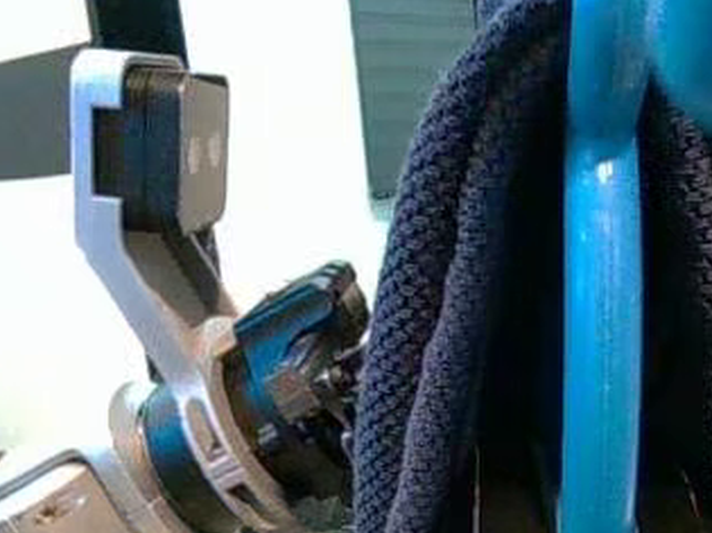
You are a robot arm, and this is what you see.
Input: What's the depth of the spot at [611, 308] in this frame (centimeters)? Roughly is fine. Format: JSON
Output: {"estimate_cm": 7}
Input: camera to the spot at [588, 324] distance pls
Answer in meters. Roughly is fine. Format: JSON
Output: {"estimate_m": 0.07}
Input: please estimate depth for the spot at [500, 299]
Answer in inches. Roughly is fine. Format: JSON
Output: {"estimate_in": 3}
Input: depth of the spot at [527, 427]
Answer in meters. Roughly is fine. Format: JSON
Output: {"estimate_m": 0.08}
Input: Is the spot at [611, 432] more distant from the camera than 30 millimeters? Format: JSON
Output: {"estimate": true}
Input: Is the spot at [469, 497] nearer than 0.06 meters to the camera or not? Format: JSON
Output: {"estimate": false}
